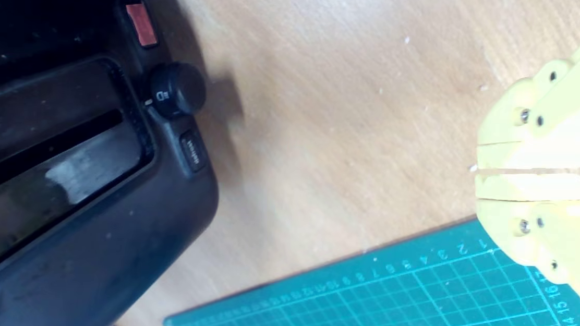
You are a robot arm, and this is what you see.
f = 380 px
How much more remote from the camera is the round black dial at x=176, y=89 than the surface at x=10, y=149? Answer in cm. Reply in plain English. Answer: I'd say 7.0 centimetres.
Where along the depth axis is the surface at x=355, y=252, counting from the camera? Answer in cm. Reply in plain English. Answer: About 30.5 centimetres from the camera.
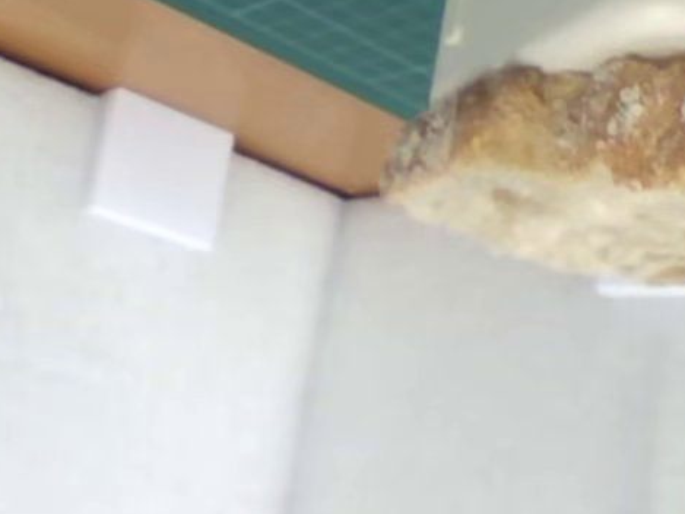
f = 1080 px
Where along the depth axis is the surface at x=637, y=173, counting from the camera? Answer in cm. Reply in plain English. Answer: About 23.5 centimetres from the camera.
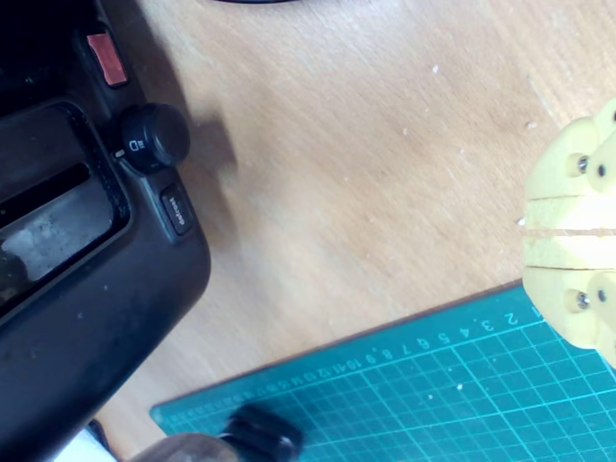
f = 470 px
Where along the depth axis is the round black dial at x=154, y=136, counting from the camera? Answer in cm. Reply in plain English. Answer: About 22.1 centimetres from the camera.
